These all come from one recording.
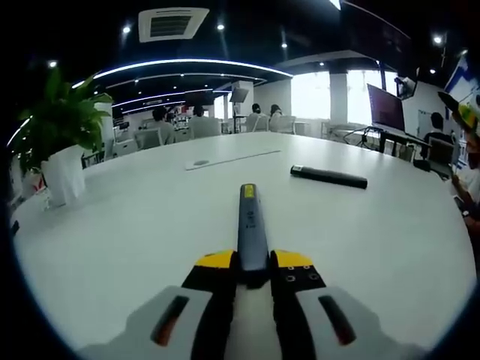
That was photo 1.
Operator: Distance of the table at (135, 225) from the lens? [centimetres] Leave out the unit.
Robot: 15.7
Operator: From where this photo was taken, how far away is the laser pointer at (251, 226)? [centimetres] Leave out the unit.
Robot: 14.0
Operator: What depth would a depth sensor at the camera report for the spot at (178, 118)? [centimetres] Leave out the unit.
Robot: 503.1
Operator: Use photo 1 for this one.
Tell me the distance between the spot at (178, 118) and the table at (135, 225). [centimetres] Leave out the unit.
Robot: 596.5
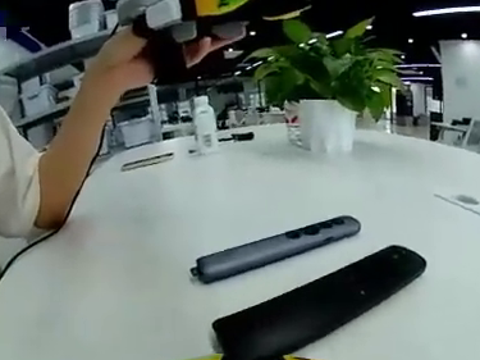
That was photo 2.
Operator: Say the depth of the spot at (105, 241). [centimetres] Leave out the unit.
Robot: 27.9
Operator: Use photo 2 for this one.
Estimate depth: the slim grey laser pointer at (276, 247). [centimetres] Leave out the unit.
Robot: 20.3
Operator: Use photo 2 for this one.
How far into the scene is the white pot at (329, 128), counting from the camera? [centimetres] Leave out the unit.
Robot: 62.2
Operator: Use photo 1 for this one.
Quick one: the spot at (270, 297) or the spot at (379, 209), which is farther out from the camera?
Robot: spot at (379, 209)
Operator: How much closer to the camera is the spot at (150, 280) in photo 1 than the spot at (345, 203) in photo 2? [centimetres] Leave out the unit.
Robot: 21.9
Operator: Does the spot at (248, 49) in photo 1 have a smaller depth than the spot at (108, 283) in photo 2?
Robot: No
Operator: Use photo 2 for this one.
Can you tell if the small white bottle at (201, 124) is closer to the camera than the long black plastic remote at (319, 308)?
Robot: No
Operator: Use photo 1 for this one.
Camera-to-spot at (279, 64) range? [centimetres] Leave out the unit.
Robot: 406.8
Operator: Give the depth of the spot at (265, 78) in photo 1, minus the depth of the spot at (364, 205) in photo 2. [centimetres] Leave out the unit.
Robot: 517.5
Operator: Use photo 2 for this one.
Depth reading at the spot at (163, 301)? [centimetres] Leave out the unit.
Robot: 16.7
